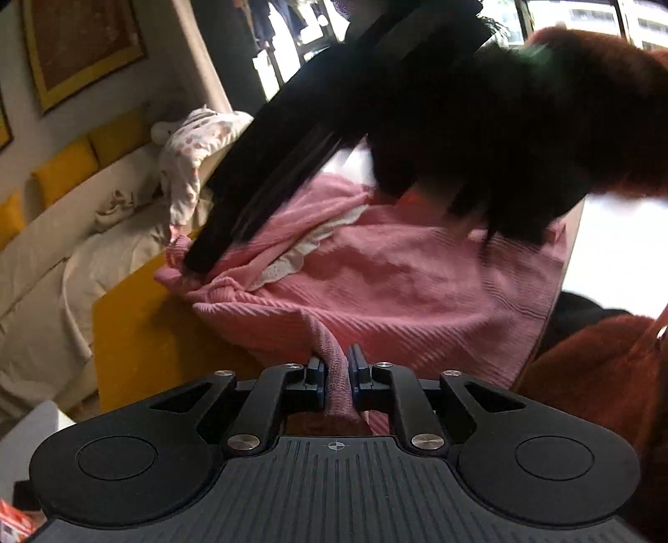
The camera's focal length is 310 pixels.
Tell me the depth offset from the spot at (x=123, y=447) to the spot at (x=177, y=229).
Roughly 86.5 centimetres.
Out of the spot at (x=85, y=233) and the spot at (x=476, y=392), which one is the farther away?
The spot at (x=85, y=233).
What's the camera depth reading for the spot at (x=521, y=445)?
Roughly 5.5 centimetres.
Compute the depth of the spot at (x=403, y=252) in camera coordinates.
Roughly 26.9 centimetres.
